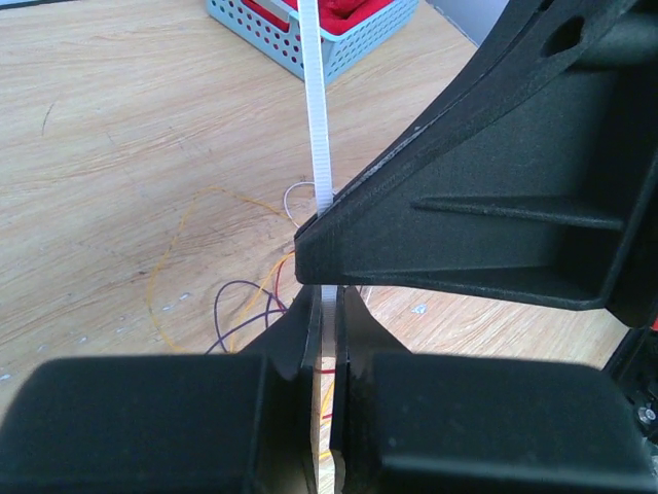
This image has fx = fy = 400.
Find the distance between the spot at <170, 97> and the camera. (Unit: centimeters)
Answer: 44.6 centimeters
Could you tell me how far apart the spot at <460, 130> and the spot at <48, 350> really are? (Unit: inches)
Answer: 13.0 inches
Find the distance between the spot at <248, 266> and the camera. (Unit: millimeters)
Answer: 372 millimeters
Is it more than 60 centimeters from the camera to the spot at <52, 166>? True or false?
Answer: false
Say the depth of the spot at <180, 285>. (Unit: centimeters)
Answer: 34.7 centimeters
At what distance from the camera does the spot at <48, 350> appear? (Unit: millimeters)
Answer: 296 millimeters
